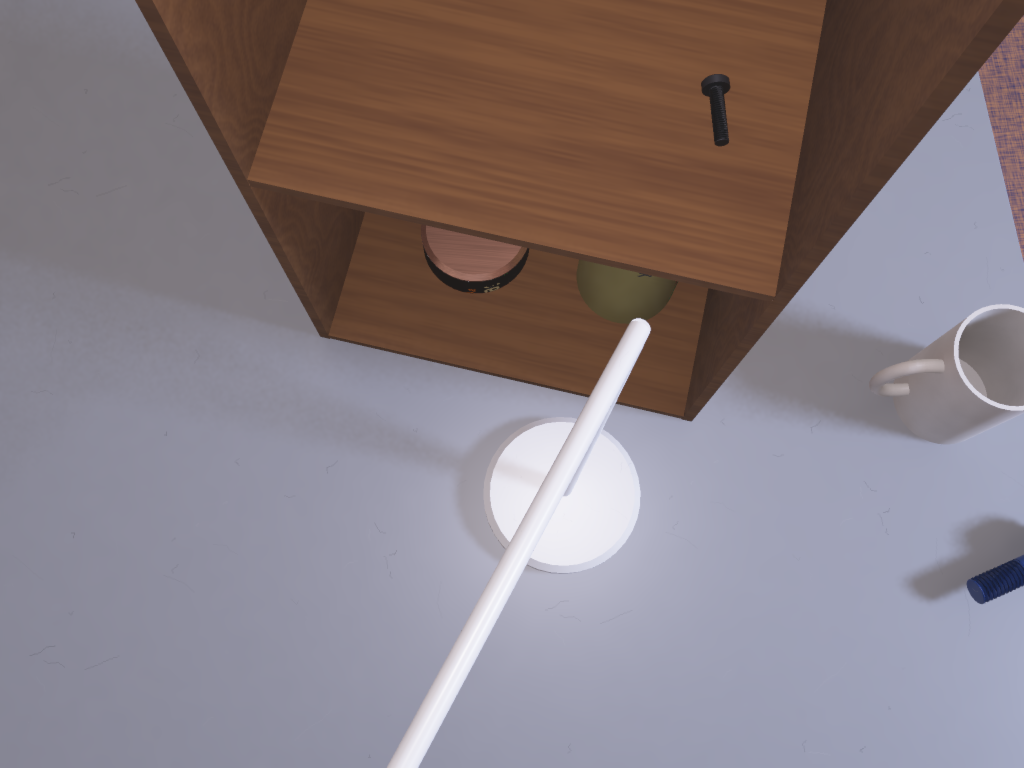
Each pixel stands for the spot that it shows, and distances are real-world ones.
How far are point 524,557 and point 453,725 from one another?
0.294 metres

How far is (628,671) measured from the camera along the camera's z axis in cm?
72.7

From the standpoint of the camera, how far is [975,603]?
74.3cm

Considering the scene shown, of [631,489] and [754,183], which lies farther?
[631,489]

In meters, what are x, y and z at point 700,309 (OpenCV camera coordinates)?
(0.149, -0.059, 0.793)

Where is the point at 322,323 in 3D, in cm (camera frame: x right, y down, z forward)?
(-14.3, -4.6, 75.6)

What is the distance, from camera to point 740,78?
549 mm

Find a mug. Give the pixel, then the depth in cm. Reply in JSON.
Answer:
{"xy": [945, 387], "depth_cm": 69.9}

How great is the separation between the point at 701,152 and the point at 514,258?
0.251 metres

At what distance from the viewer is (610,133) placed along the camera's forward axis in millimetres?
539

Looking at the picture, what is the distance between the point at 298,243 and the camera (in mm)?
647

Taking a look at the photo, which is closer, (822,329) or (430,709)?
(430,709)

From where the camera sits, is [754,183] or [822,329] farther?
[822,329]

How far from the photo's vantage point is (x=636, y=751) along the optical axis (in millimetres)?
712

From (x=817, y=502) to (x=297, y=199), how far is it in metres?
0.442

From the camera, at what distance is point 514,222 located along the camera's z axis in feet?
1.720

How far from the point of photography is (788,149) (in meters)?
0.538

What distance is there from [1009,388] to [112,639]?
687 mm
